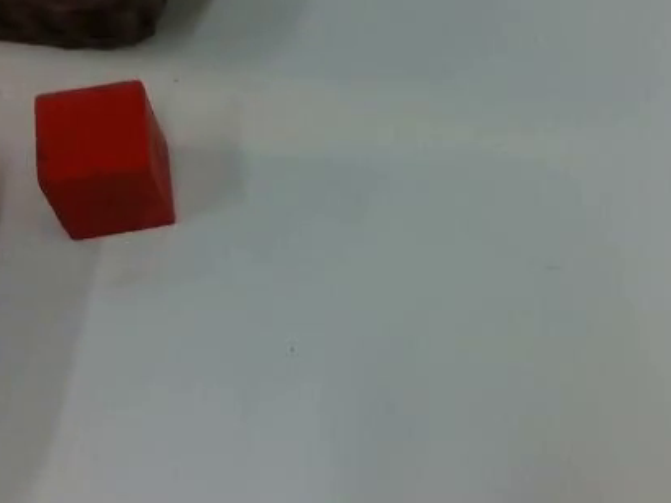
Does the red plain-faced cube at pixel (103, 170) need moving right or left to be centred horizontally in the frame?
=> Right
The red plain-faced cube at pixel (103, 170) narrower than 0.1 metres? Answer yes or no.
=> Yes
